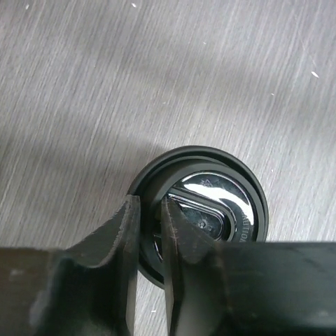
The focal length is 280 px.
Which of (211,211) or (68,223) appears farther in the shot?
(68,223)

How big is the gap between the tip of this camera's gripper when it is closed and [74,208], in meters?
0.113

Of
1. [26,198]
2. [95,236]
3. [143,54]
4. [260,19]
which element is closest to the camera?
[95,236]

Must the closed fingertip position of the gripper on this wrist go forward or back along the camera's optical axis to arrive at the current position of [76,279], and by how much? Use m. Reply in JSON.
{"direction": "back", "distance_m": 0.110}

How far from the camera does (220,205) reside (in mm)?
152

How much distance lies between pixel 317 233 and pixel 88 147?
0.247m

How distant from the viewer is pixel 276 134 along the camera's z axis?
28.0 centimetres

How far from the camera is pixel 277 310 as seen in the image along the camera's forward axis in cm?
3.0

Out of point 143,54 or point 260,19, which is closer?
point 143,54

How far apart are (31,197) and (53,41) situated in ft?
0.442

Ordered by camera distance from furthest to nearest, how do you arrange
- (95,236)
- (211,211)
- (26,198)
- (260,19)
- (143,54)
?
(260,19)
(143,54)
(26,198)
(211,211)
(95,236)

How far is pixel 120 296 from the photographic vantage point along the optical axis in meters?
0.063

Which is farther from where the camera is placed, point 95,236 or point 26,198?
point 26,198

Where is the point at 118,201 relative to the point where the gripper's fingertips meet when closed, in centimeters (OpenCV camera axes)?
(-3.5, 1.1, 9.5)

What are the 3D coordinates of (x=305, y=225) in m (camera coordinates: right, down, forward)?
(0.142, 0.060, 0.288)

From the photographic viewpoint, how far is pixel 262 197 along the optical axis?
16.5 cm

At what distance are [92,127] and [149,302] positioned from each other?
0.168 metres

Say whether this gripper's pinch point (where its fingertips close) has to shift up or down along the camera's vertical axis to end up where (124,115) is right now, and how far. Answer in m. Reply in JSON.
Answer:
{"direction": "up", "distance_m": 0.066}

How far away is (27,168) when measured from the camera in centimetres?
22.6

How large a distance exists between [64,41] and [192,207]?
186 millimetres

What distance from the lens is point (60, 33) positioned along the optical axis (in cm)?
23.2

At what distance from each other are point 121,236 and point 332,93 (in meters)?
0.297

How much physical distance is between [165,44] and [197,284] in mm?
245

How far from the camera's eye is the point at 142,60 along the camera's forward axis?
24.8 centimetres

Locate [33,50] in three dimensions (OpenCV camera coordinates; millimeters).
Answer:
(-114, -100, 227)

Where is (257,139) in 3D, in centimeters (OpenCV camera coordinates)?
(8.8, -2.8, 27.5)

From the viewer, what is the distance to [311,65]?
0.289 metres
